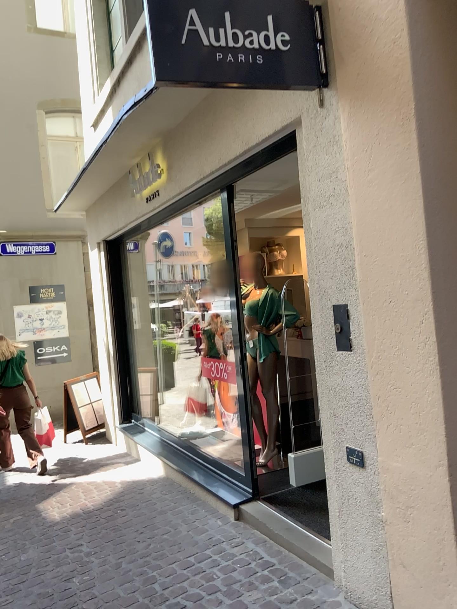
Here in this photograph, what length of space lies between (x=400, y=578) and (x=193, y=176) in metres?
2.70

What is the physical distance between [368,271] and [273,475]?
2271mm

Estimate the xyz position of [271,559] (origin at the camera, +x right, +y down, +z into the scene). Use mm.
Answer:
(233, 1426, 2826)

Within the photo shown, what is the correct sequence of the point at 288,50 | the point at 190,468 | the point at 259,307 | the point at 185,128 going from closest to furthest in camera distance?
the point at 288,50 → the point at 185,128 → the point at 259,307 → the point at 190,468

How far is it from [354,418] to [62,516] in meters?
2.76

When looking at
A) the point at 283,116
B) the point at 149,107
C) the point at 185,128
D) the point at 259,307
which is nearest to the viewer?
the point at 283,116

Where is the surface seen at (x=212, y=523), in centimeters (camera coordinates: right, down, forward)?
(-12, 148, 341)

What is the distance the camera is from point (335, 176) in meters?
2.19

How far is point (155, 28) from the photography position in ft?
6.36

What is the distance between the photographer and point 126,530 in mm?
3502

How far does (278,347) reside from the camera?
416 cm

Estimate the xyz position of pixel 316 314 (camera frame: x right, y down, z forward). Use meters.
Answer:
(0.41, 0.05, 2.41)

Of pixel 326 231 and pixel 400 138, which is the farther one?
pixel 326 231

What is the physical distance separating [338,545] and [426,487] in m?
0.75

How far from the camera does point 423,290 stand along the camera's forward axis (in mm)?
1777

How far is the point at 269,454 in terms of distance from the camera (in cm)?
416

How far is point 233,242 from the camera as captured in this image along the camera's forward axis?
3.67 m

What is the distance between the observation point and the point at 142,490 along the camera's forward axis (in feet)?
14.0

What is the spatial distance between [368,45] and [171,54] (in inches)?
29.4

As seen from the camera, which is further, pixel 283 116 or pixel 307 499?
pixel 307 499

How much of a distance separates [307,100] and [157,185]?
1.96m

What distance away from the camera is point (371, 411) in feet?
6.94
